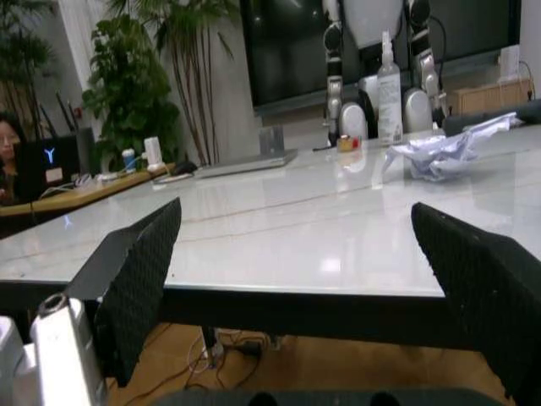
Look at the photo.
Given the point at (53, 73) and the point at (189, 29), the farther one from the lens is the point at (53, 73).
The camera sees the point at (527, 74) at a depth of one hundred sixty-nine centimetres.
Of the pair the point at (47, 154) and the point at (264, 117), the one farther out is the point at (264, 117).
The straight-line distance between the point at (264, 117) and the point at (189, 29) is ninety-two centimetres.
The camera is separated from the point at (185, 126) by three hundred seven centimetres.
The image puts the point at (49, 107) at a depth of three hundred twenty-five centimetres.
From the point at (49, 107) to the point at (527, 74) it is four hundred fifty-one centimetres.
